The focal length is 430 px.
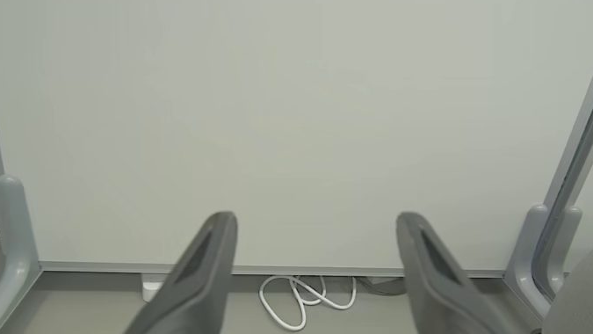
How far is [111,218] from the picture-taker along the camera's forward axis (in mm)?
764

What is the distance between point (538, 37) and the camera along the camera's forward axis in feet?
2.233

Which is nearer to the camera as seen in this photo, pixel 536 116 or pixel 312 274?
pixel 536 116

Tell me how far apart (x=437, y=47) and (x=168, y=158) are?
1.550 ft

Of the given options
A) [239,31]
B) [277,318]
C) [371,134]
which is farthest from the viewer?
[277,318]

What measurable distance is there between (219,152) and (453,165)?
419 mm

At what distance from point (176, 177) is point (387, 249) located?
0.420 meters

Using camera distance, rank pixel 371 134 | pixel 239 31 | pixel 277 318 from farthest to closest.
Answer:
pixel 277 318 → pixel 371 134 → pixel 239 31

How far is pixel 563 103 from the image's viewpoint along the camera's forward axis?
73.0 centimetres

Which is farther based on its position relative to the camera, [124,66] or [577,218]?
[577,218]

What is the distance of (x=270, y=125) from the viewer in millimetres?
714

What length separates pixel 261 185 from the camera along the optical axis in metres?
0.756

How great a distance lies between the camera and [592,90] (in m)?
0.724

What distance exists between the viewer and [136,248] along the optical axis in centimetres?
79.1

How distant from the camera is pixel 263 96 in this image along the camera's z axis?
69.4 centimetres

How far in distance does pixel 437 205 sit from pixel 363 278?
0.241 m

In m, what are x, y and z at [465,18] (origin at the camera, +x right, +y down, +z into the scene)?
(0.265, -0.234, 0.663)

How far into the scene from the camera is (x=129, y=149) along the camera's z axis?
716 mm

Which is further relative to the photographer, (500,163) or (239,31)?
(500,163)

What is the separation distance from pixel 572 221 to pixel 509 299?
0.216 meters

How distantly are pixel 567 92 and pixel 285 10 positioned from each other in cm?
50.9

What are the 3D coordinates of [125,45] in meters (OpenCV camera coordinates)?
(-0.247, -0.176, 0.652)

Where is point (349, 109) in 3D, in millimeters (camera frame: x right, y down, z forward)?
(88, -95, 711)
